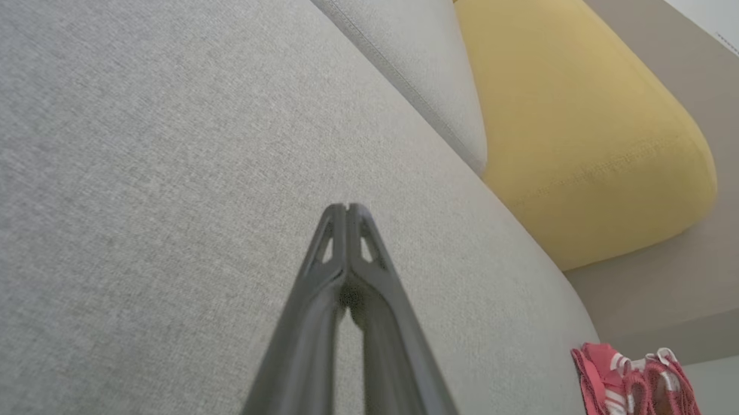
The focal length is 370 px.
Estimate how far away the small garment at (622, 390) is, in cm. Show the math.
Real size ≈ 11.4 cm
Edge pixels: (581, 390), (692, 390)
Apparent size = 692 - 581 = 111 px
Distance from the camera = focal length * real size / apparent size = 370 * 11.4 / 111 = 38.0 cm
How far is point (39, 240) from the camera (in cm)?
12.5
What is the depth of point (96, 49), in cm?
16.9
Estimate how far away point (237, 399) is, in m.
0.149
